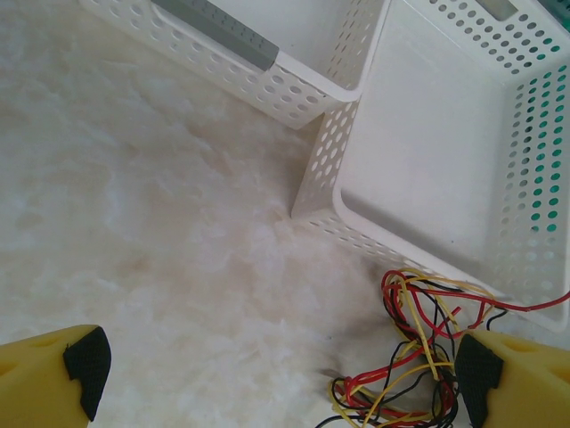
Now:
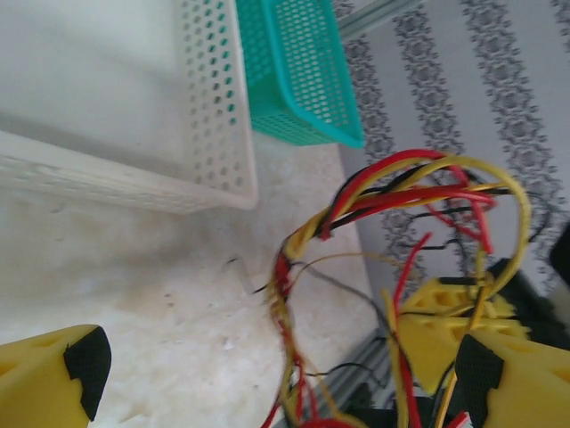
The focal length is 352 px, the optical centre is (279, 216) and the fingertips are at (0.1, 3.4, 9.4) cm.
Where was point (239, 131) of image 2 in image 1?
[557, 253]
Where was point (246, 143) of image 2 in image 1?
[564, 268]
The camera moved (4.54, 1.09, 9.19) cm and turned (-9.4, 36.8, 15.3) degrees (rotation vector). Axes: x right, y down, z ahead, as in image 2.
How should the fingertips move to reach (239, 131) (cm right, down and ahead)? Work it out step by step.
Match in image 1: (557, 253)
Lens distortion: too large to triangulate
Depth by eye ≈ 31.7 cm
Right of the camera = (x - centre x) × depth / focal length = (239 - 279) × 31.7 / 352 = -3.6 cm
Down from the camera = (y - centre y) × depth / focal length = (131 - 216) × 31.7 / 352 = -7.7 cm
Offset = (right, down, depth) - fingertips = (-3.6, -7.7, 31.7) - (0.1, 3.4, 9.4) = (-3.7, -11.1, 22.3) cm
Is that point where the fingertips would close? no
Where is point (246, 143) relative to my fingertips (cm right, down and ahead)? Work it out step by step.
Match in image 1: (564, 268)
Lens distortion: too large to triangulate
Depth by eye ≈ 31.2 cm
Right of the camera = (x - centre x) × depth / focal length = (246 - 279) × 31.2 / 352 = -2.9 cm
Down from the camera = (y - centre y) × depth / focal length = (143 - 216) × 31.2 / 352 = -6.5 cm
Offset = (right, down, depth) - fingertips = (-2.9, -6.5, 31.2) - (0.1, 3.4, 9.4) = (-3.0, -9.9, 21.8) cm
Is that point where the fingertips would close? no
